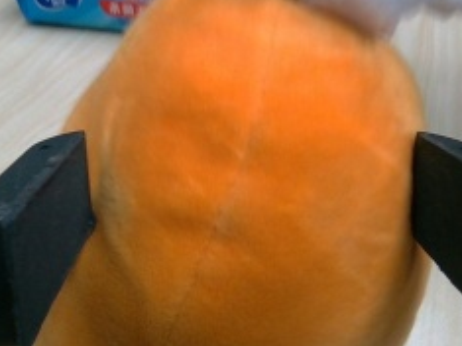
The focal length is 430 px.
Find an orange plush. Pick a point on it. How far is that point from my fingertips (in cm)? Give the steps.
Where the fingertips would meet: at (246, 156), depth: about 11.4 cm
Orange plush: at (252, 262), depth: about 7.7 cm
Forward = object depth - fingertip depth = 7.7 - 11.4 = -3.7 cm
Right of the fingertips: about -0.2 cm
Down from the fingertips: about 1.7 cm
Straight-line distance = sqrt(forward^2 + right^2 + down^2) = sqrt((-3.7)^2 + (-0.2)^2 + 1.7^2) = 4.1 cm
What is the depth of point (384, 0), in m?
0.094
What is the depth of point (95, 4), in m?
0.307
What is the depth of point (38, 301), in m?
0.068
